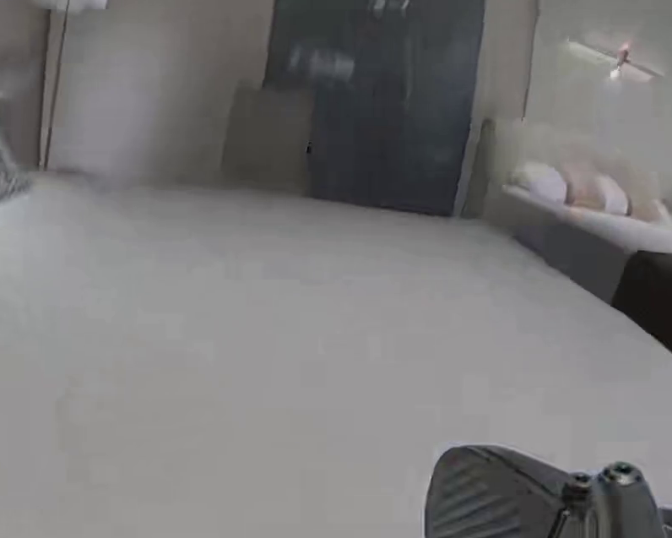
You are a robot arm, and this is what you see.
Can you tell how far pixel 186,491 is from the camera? around 36.6 cm
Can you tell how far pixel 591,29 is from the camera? around 318.3 cm
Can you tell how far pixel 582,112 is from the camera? around 339.9 cm
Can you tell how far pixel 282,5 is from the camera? around 264.3 cm
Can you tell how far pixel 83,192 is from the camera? around 111.5 cm
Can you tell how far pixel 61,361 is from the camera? around 47.4 cm
